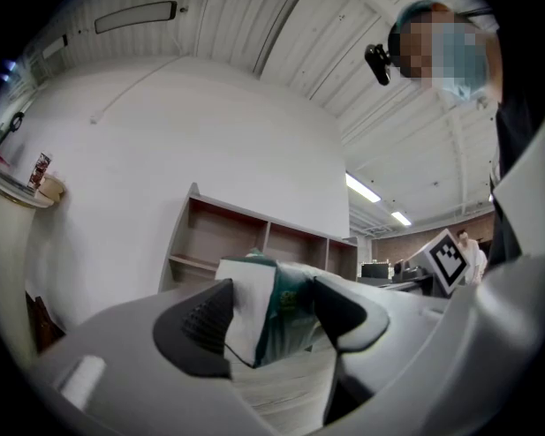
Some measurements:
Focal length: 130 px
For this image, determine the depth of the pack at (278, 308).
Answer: Roughly 95 mm.
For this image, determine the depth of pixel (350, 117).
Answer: Roughly 1282 mm.
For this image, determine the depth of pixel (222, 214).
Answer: Roughly 525 mm.
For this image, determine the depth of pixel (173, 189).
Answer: Roughly 504 mm.
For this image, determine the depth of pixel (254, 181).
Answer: Roughly 676 mm.
